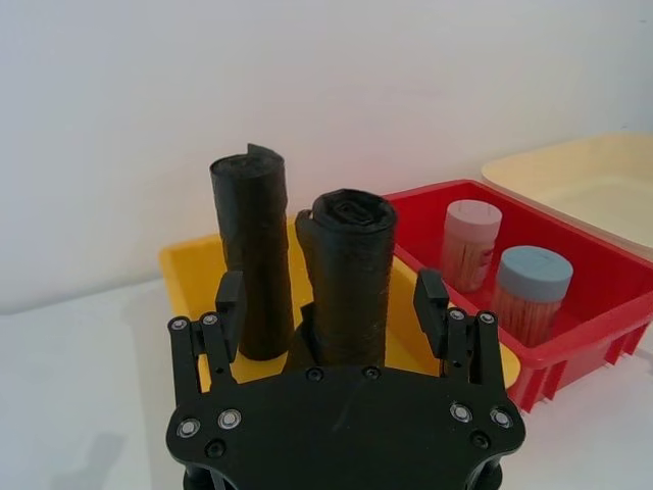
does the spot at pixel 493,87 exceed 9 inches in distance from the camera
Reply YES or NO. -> YES
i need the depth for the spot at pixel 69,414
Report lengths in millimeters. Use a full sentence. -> Measured from the camera, the spot at pixel 69,414 is 313 millimeters away.
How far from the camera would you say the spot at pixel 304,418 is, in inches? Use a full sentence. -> In camera coordinates, the spot at pixel 304,418 has a depth of 4.5 inches.
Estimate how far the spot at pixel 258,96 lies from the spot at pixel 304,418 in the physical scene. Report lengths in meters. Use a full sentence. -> The distance separating the spot at pixel 304,418 and the spot at pixel 258,96 is roughly 0.362 meters.
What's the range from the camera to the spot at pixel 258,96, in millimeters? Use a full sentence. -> The spot at pixel 258,96 appears at a camera distance of 408 millimeters.
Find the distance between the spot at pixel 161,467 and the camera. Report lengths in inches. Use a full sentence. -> The distance from the camera to the spot at pixel 161,467 is 11.1 inches.
